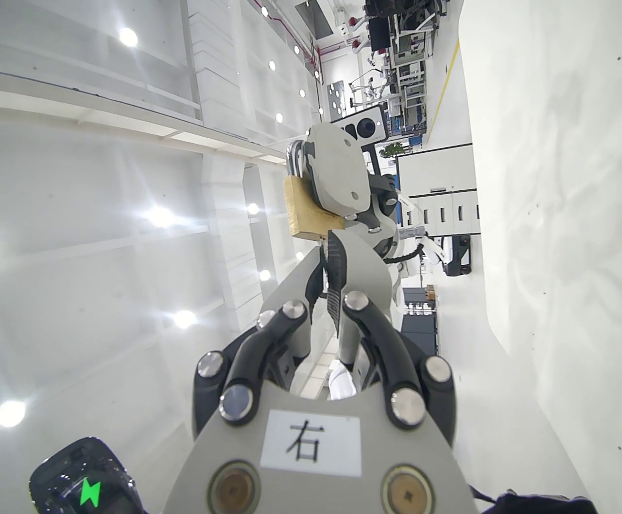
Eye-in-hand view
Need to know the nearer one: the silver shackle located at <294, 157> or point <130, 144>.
The silver shackle located at <294, 157>.
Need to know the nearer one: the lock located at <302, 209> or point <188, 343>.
The lock located at <302, 209>.
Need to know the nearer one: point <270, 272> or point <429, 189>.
Point <429, 189>.
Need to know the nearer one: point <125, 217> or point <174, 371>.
Point <125, 217>.
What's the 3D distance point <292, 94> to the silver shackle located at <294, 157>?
20.0 ft.
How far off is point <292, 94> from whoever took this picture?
17.1 ft.
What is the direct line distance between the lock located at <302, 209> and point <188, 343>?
12.6 ft.
